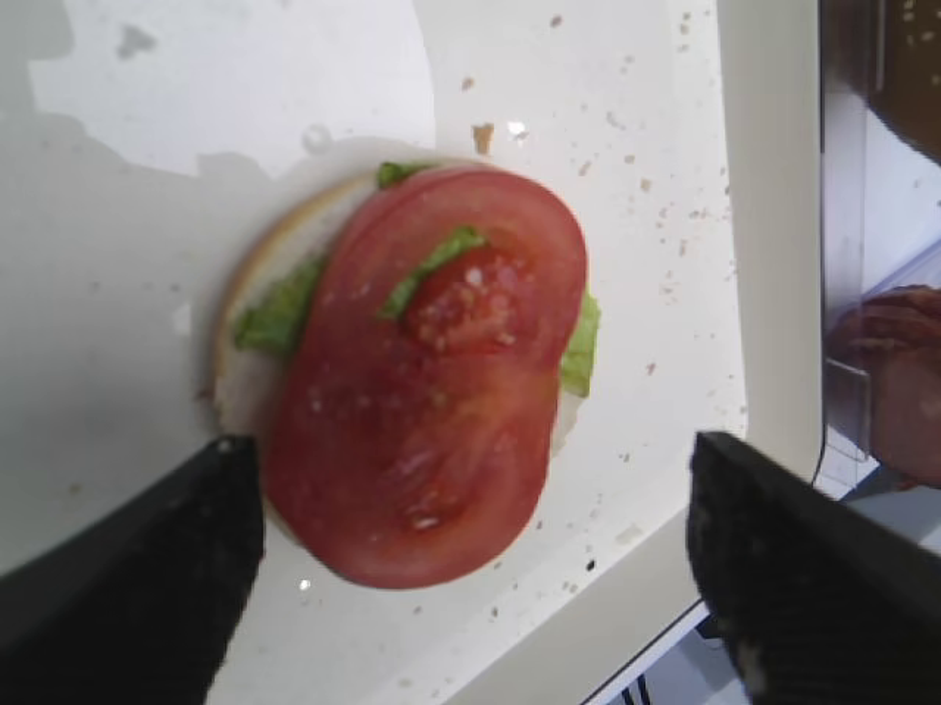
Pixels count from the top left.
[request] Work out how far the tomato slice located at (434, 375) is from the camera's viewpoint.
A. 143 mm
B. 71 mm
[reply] A
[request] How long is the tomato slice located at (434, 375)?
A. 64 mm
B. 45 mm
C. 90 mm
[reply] C
